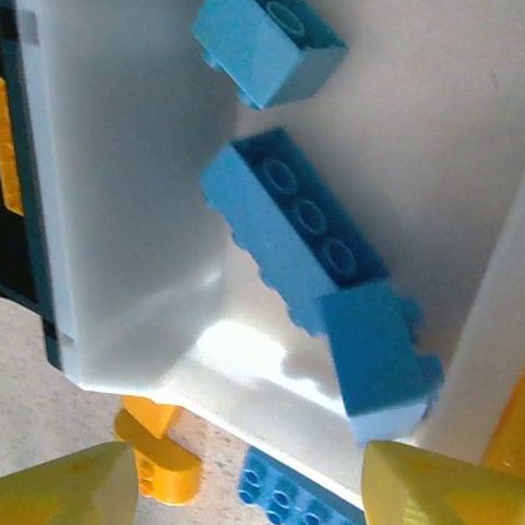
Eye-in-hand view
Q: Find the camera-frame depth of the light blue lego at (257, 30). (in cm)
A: About 12.8 cm from the camera.
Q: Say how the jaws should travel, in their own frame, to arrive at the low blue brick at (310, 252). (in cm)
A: Move the gripper 1.9 cm right, 1.6 cm up and 6.5 cm forward.
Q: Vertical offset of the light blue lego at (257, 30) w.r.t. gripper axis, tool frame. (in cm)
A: A correction of 7.4 cm up.
